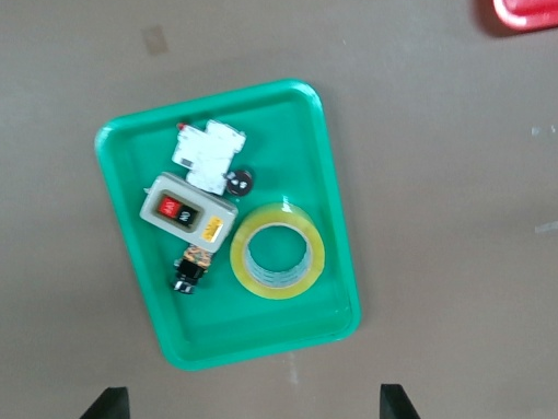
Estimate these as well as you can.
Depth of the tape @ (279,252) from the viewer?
0.552 m
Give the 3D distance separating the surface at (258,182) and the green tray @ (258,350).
0.222 m
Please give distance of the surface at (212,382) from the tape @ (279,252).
0.217 m
